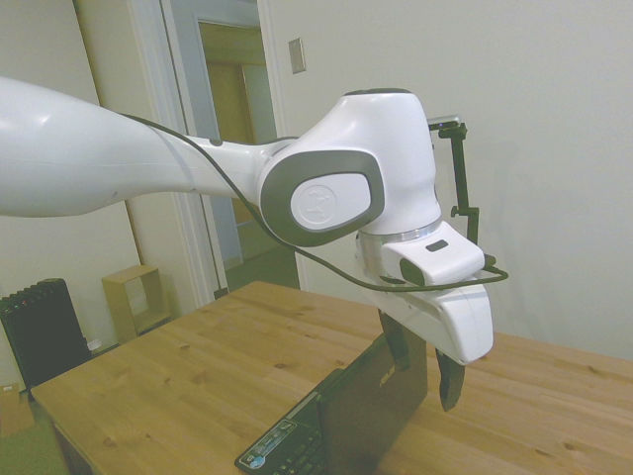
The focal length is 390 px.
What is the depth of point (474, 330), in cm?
34.4
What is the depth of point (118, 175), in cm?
34.2
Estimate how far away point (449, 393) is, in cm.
41.7
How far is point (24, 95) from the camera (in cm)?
28.4
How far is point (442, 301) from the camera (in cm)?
34.1
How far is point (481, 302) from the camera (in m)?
0.346
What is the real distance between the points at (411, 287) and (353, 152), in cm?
14.0
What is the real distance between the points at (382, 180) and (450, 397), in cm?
25.1
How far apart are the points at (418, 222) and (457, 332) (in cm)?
10.4
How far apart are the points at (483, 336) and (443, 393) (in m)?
0.108
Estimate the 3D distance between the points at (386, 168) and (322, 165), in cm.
6.1
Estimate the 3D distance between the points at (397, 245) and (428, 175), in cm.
7.1
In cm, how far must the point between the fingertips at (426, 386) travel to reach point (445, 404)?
5.1
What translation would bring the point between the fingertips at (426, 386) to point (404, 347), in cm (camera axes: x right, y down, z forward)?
-2.2, -4.0, 2.6
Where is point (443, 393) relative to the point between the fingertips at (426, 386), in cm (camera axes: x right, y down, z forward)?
0.3, -1.3, -5.5
